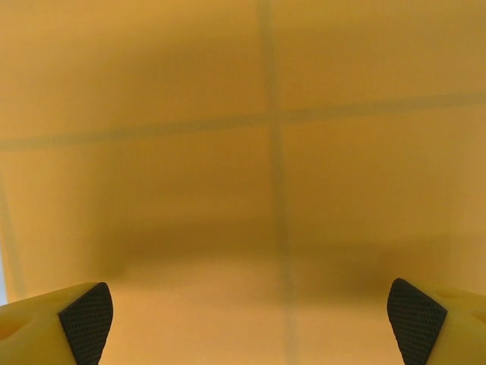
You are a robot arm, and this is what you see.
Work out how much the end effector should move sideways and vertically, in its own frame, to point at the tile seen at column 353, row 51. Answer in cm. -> right 3.2 cm, then up 6.8 cm
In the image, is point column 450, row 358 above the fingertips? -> no
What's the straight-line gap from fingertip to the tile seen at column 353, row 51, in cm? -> 8.3 cm
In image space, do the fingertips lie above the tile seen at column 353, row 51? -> no
